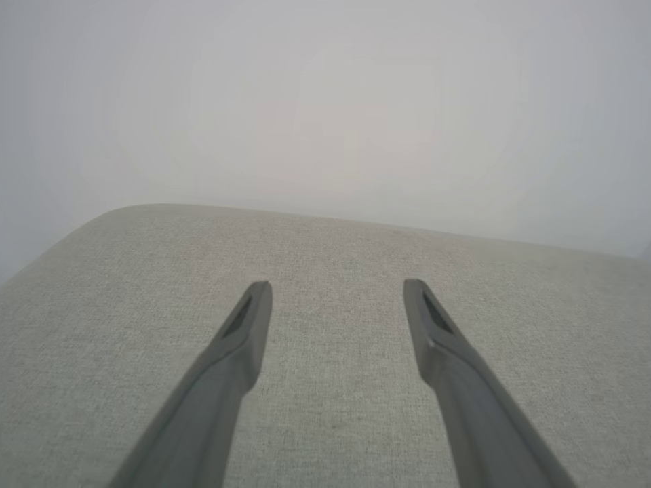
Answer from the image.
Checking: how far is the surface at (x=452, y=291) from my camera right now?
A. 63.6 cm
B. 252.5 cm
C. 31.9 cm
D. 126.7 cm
C
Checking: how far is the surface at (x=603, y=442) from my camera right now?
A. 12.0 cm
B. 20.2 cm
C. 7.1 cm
B
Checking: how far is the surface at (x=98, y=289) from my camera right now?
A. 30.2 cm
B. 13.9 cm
A
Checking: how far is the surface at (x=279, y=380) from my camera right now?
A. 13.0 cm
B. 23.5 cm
B
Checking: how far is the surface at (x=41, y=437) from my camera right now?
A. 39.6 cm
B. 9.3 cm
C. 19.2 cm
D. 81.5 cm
C
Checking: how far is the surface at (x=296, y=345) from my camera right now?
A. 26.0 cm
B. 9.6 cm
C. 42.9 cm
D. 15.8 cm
A
